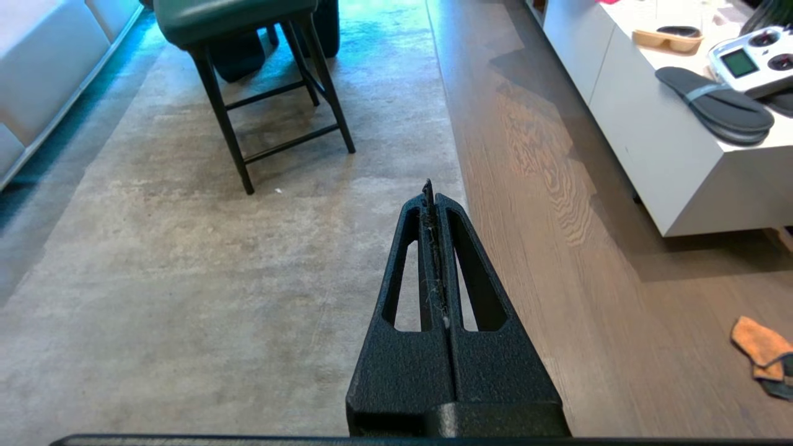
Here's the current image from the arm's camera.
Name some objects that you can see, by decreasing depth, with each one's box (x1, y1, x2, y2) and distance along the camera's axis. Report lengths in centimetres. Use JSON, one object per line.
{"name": "white sofa", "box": [0, 0, 141, 190], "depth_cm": 158.6}
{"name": "white cabinet", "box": [544, 0, 793, 237], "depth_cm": 90.4}
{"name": "white remote controller", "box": [709, 26, 793, 98], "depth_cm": 86.9}

